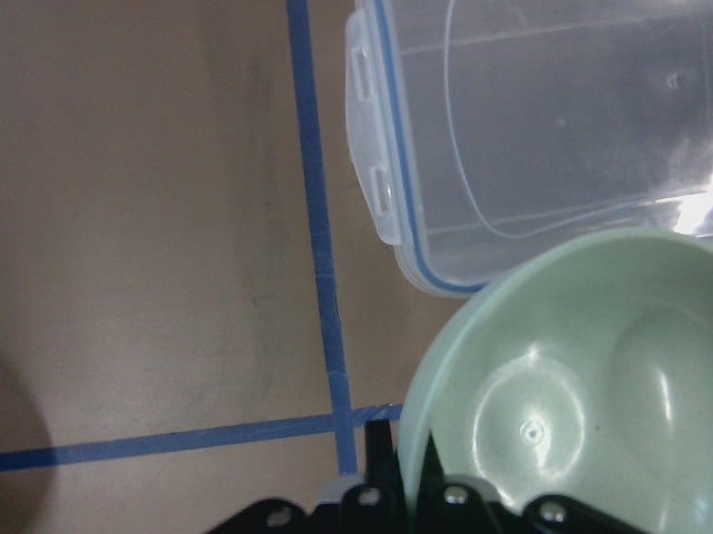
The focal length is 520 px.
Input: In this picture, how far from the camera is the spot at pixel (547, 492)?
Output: ~20.6 centimeters.
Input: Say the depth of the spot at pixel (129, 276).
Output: ~25.4 centimeters.
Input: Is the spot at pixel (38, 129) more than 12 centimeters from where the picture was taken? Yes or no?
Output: Yes.
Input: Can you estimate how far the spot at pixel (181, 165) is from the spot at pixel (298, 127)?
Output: ~5.9 centimeters.
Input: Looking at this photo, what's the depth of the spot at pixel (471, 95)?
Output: ~25.5 centimeters.
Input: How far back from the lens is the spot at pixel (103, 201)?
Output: ~24.9 centimeters.
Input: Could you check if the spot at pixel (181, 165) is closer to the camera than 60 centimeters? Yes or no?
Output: Yes.
